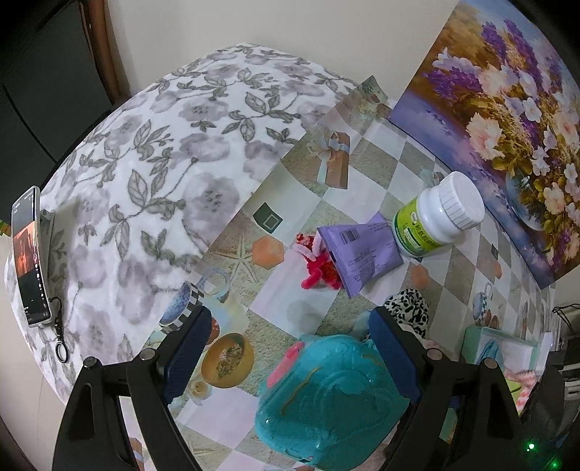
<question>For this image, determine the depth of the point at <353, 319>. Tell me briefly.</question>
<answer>The depth of the point at <353, 319> is 19.9 centimeters.</answer>
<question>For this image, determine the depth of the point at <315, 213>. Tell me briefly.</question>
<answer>The depth of the point at <315, 213> is 22.4 centimeters.</answer>
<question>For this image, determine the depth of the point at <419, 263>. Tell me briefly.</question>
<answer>The depth of the point at <419, 263> is 22.9 centimeters.</answer>
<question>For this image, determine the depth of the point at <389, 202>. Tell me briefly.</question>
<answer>The depth of the point at <389, 202> is 24.7 centimeters.</answer>
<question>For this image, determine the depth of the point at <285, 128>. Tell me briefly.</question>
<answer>The depth of the point at <285, 128> is 25.8 centimeters.</answer>
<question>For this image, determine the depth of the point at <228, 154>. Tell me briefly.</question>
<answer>The depth of the point at <228, 154> is 23.2 centimeters.</answer>
